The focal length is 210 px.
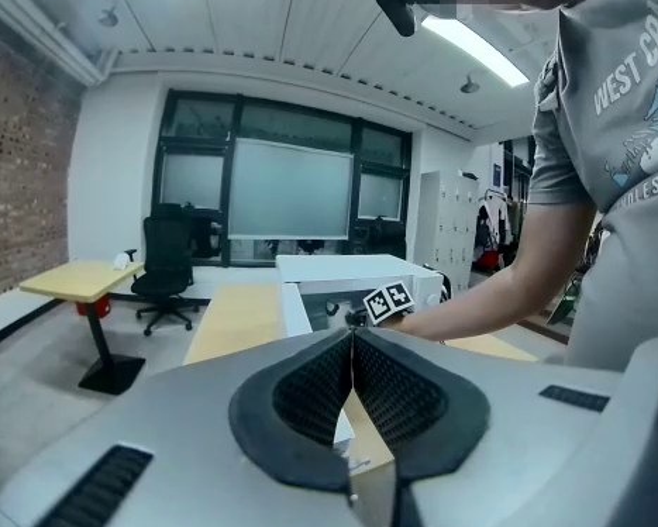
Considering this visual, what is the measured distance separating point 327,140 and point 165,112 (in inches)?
88.01

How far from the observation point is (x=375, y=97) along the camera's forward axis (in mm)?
2260

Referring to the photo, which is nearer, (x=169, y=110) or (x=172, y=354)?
(x=172, y=354)

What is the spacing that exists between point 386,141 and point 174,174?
3140mm

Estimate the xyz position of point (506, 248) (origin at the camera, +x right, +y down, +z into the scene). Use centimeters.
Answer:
(338.3, -15.7, 327.4)

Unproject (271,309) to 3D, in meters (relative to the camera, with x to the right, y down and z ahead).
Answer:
(-0.261, 0.210, 0.963)

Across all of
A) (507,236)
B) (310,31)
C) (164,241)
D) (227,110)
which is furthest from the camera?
(507,236)

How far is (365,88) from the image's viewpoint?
7.141 ft

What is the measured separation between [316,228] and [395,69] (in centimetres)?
231.0

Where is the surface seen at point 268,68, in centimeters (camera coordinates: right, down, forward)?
(-78.0, -222.0, 180.5)

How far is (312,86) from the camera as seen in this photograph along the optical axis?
2.018 meters

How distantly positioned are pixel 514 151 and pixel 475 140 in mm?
2399

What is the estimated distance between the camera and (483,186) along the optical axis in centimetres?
328.1

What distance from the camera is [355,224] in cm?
306.0

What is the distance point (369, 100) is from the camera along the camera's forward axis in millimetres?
2253

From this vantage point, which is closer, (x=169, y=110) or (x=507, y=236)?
(x=169, y=110)

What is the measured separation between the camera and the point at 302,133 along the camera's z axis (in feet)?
8.510

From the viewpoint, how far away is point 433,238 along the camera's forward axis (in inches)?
106.07

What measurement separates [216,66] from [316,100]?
1304 mm

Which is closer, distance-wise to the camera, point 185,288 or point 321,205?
point 185,288

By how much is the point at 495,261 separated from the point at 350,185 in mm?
2931

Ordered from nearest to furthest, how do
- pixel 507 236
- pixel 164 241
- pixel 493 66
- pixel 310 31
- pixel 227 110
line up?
1. pixel 493 66
2. pixel 310 31
3. pixel 164 241
4. pixel 227 110
5. pixel 507 236

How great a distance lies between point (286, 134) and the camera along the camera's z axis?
2.541 m
